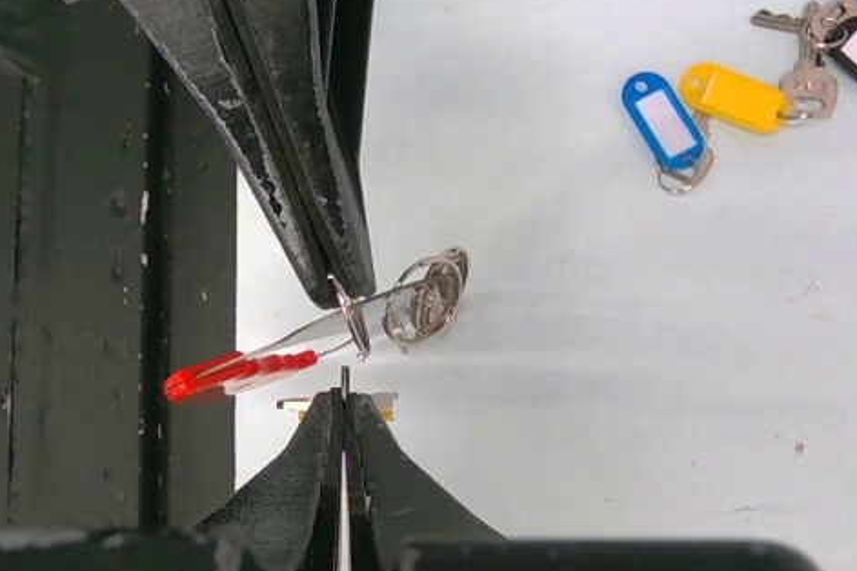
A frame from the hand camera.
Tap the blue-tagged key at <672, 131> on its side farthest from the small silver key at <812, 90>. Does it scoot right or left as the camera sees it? Right.
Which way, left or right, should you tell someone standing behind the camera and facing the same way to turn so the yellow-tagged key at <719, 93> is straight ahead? Right.
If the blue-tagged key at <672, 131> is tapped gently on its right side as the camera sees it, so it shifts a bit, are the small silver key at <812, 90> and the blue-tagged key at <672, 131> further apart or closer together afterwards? Further apart.
